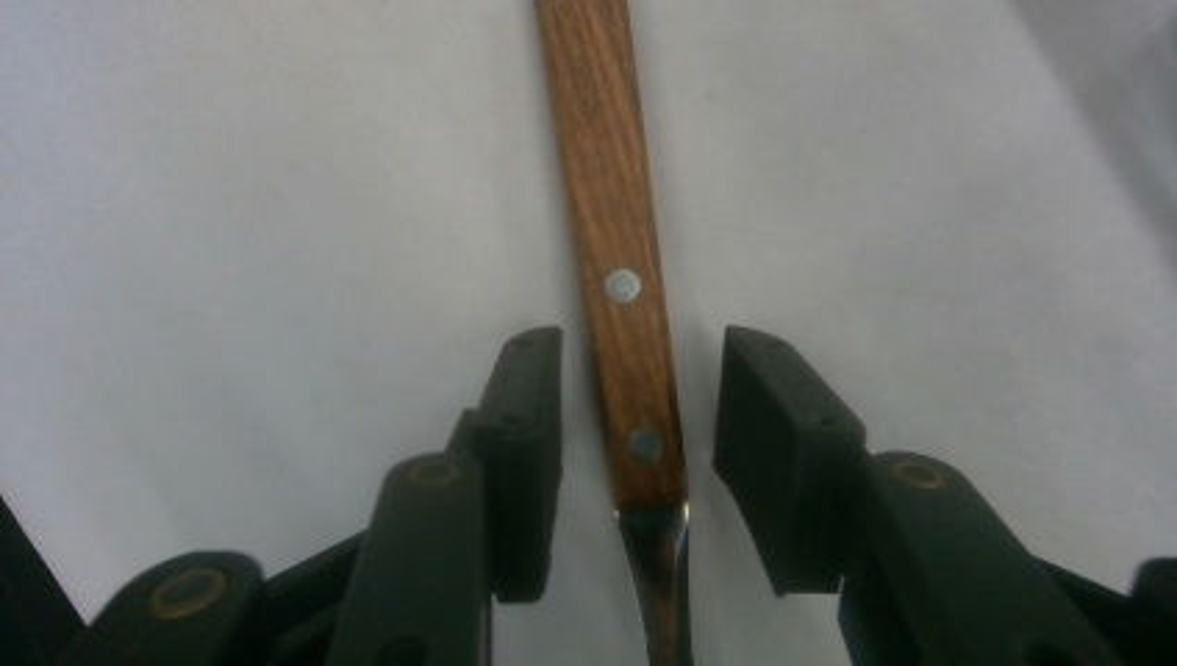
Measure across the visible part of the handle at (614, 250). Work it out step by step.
True size ≈ 1.3 cm
Opposite edges: (579, 256), (656, 245)
Apparent size = √((656 - 579)² + (256 - 245)²) = 78 px
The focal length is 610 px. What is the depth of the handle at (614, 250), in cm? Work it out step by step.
Distance = focal length × true size / apparent size = 610 × 1.3 / 78 = 10.2 cm
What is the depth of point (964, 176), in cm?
11.5
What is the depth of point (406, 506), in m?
0.061
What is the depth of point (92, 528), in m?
0.117
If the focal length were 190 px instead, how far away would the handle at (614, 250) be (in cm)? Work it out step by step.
Distance = focal length × true size / apparent size = 190 × 1.3 / 78 = 3.2 cm
